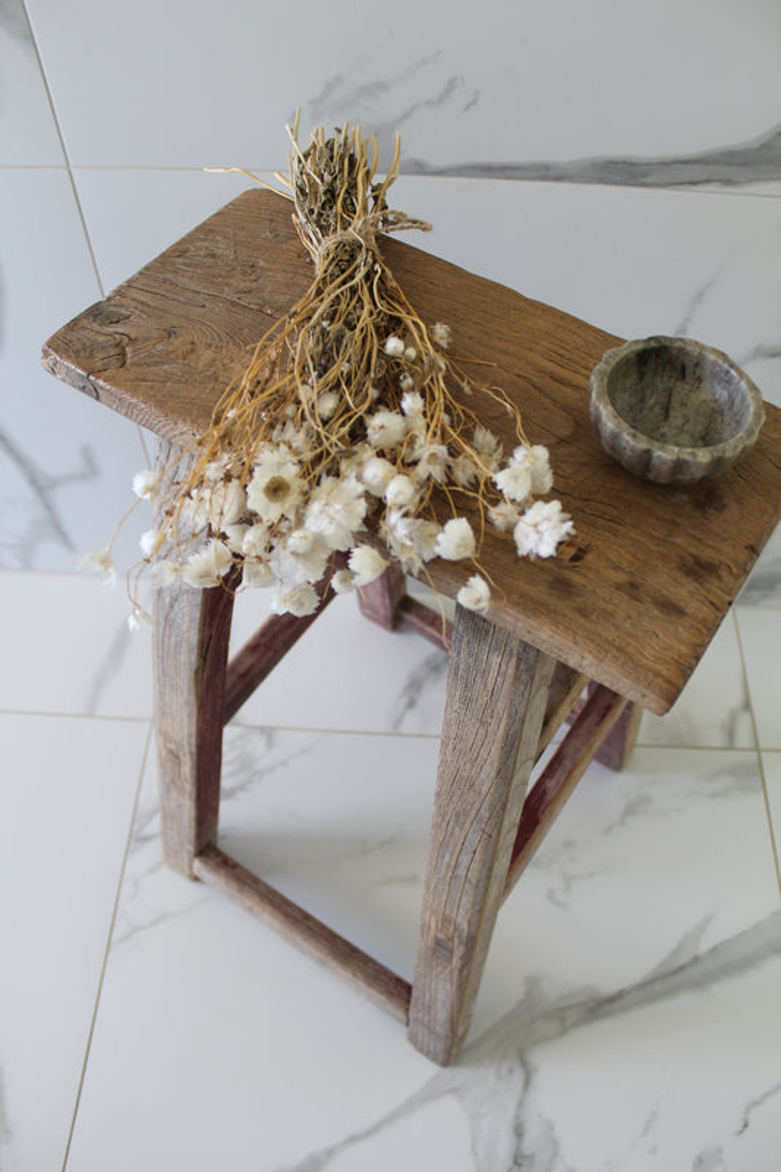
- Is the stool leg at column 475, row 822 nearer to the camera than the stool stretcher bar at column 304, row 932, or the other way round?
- the stool leg
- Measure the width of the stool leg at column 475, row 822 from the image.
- 5.2 cm
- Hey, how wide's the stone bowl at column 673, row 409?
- 10.2 cm
